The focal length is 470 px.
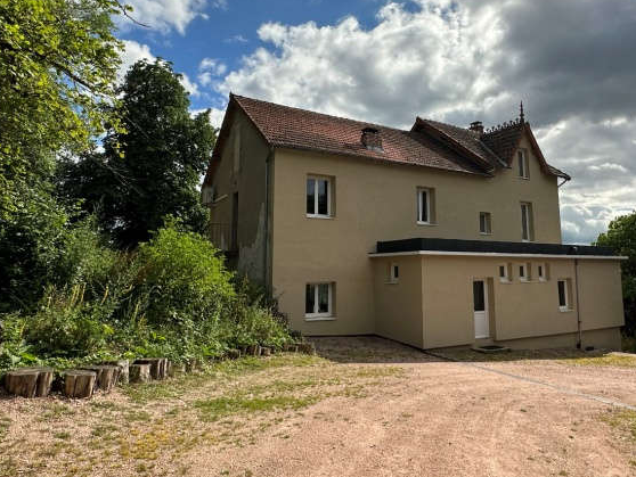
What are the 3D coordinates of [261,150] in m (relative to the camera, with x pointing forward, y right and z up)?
(17.43, -2.01, 3.30)

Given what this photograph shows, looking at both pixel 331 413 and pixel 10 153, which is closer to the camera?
pixel 331 413

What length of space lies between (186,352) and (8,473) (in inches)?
210

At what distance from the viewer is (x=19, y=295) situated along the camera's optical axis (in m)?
11.8

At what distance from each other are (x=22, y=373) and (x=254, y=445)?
12.3 feet

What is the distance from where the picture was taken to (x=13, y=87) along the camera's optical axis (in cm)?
862

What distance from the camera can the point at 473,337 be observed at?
53.5 feet

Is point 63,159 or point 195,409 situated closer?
point 195,409

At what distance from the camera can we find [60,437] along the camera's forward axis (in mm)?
6141

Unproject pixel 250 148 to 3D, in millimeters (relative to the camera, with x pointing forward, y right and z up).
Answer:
(18451, -2563, 3578)

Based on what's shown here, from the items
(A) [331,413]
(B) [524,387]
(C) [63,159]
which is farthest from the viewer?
(C) [63,159]

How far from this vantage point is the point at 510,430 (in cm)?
682

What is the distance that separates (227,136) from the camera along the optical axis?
68.7 ft

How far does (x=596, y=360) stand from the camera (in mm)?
15242

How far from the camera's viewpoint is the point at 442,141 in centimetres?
2229

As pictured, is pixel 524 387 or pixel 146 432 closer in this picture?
pixel 146 432

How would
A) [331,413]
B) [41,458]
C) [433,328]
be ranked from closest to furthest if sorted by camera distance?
[41,458]
[331,413]
[433,328]

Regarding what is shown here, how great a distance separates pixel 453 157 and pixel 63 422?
60.7 feet

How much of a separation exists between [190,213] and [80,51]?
17.7 m

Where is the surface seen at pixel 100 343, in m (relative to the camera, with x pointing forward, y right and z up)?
(9.36, -4.05, -1.93)

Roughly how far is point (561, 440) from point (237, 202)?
1522cm

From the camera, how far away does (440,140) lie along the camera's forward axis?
22397mm

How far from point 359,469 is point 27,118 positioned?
9.27 meters
